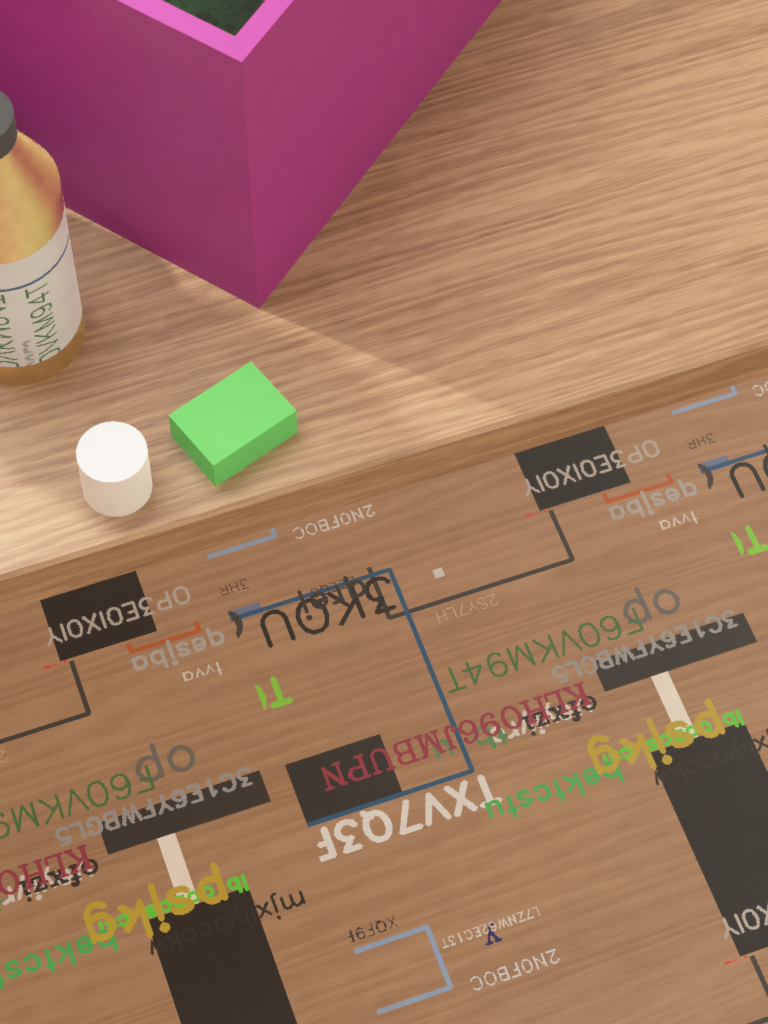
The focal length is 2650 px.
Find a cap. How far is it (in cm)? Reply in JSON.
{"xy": [114, 468], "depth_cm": 110.5}
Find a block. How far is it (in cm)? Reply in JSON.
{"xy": [233, 423], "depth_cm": 113.0}
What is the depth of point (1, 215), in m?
1.063
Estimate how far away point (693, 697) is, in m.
1.953
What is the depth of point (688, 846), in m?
1.894
